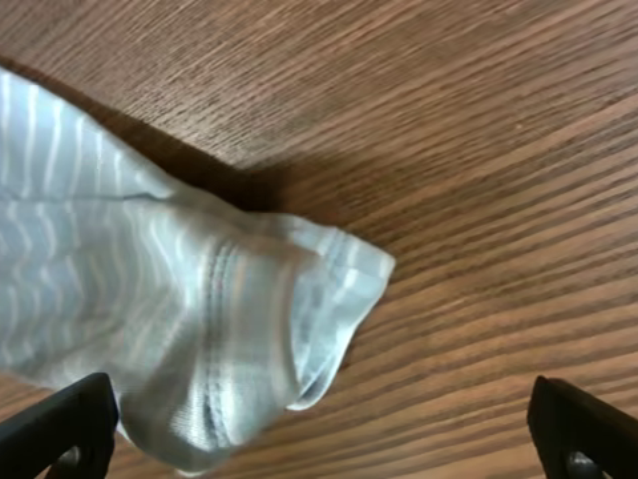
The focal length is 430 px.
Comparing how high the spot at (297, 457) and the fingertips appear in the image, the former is lower.
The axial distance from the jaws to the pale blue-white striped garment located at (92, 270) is 2.6 inches.
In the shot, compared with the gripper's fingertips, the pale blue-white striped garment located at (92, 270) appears higher.
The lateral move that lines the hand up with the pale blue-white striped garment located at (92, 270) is 3.5 inches left.
